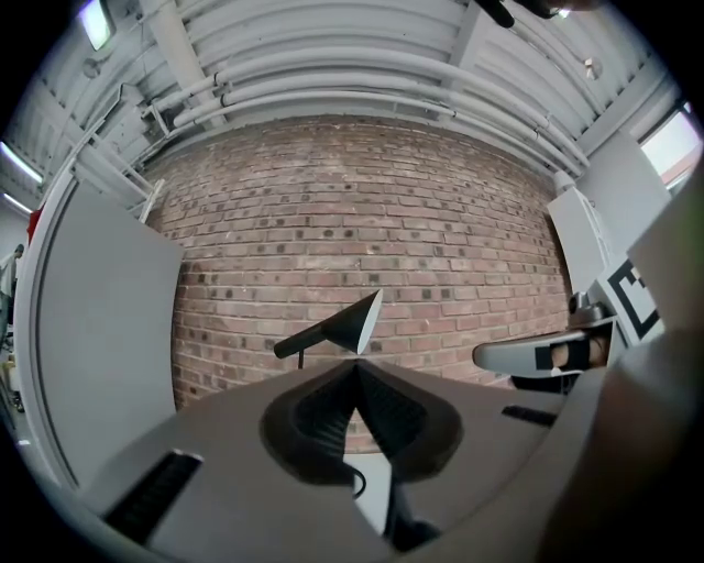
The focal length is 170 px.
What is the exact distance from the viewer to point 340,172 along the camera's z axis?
0.696m

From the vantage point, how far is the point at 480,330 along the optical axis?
0.561m

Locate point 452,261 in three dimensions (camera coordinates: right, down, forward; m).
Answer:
(0.407, -0.082, 0.622)

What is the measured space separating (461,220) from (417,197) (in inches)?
9.32

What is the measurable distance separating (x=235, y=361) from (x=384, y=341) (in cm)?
53.0

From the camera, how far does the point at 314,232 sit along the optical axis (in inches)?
24.13

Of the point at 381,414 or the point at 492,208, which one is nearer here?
the point at 381,414

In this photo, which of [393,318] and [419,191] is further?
[419,191]

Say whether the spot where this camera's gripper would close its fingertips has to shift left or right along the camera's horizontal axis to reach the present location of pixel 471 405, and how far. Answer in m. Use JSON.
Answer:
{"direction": "right", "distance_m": 0.037}

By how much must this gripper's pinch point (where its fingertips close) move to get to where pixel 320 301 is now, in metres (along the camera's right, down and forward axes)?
(-0.120, 0.017, 0.445)

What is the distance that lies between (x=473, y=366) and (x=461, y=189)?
85.7 cm

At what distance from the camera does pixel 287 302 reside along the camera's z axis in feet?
1.797

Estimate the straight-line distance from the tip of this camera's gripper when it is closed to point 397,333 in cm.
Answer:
47.5

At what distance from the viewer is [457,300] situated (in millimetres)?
584

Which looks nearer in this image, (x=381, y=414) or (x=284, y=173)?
(x=381, y=414)

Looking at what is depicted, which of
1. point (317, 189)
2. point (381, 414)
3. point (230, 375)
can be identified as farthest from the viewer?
point (317, 189)

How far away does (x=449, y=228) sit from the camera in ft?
2.163

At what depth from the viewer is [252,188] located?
2.132 feet

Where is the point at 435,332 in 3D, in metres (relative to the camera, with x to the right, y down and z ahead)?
(0.294, 0.187, 0.552)

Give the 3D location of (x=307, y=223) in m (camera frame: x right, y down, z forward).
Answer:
(-0.181, -0.226, 0.620)

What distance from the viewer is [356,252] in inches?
23.81

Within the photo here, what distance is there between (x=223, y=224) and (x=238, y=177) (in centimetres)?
29.0

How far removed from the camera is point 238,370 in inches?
18.78

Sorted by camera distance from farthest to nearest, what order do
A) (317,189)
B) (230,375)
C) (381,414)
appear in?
(317,189)
(230,375)
(381,414)

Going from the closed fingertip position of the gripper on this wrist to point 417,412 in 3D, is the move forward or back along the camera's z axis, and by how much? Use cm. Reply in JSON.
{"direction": "back", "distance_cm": 5.6}

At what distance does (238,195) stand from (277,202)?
230 mm

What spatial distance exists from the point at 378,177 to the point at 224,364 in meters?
1.009
